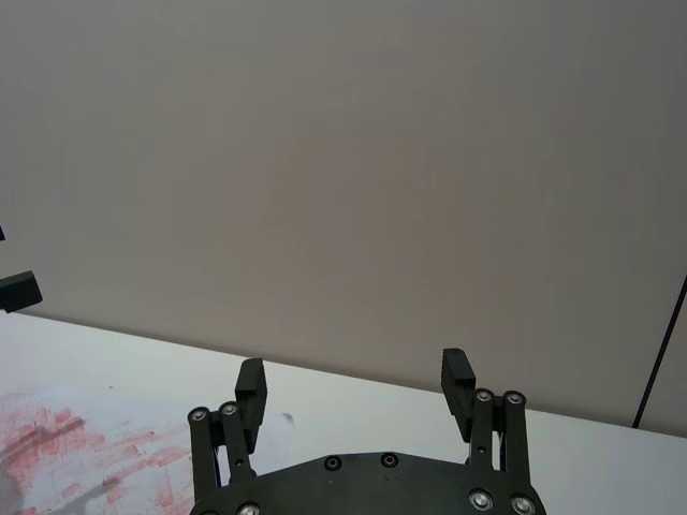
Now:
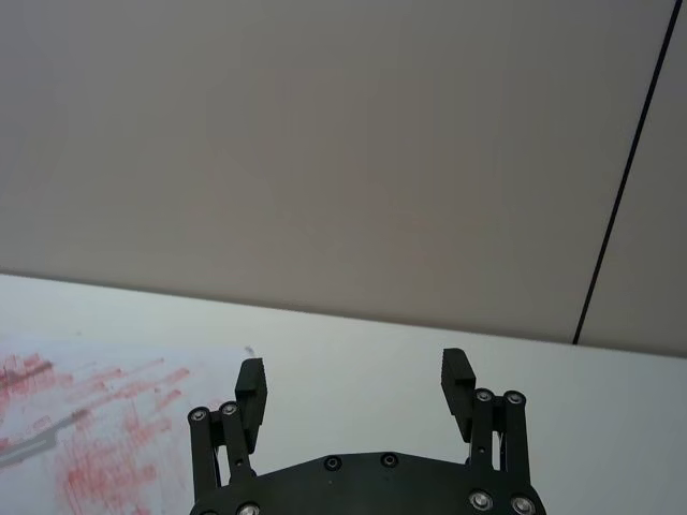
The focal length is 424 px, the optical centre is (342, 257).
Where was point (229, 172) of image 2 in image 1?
[277, 231]
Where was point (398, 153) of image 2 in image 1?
[455, 224]
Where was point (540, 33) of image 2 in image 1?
[612, 115]
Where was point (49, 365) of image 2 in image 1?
[81, 422]
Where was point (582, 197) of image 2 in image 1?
[649, 278]
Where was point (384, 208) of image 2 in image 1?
[436, 277]
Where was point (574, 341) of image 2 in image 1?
[634, 425]
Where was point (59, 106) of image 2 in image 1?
[115, 159]
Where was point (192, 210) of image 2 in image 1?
[236, 266]
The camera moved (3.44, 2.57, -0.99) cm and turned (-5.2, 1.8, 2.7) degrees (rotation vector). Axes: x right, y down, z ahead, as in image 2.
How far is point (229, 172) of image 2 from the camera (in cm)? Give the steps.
In image 1: (277, 231)
Lens distortion: small
With the camera's turn undone = (277, 231) rotated by (5.2, -1.8, -2.7) degrees = (261, 195)
Disparity in x = 261 − 229 = 32 px
Pixels from centre = 261 − 342 = -81 px
Depth = (focal length × move right − pixels from centre × move ahead) / disparity = (424 × 3.44 − (-81) × (-0.99)) / 32 = (1458.56 − 80.19) / 32 = 1378.37 / 32 = 43.1 cm
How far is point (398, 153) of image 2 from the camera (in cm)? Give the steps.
In image 1: (455, 224)
Lens distortion: small
With the camera's turn undone = (455, 224) rotated by (5.2, -1.8, -2.7) degrees = (439, 180)
Disparity in x = 439 − 398 = 41 px
Pixels from centre = 439 − 342 = 97 px
Depth = (focal length × move right − pixels from centre × move ahead) / disparity = (424 × 3.44 − 97 × (-0.99)) / 41 = (1458.56 − (-96.03)) / 41 = 1554.59 / 41 = 37.9 cm
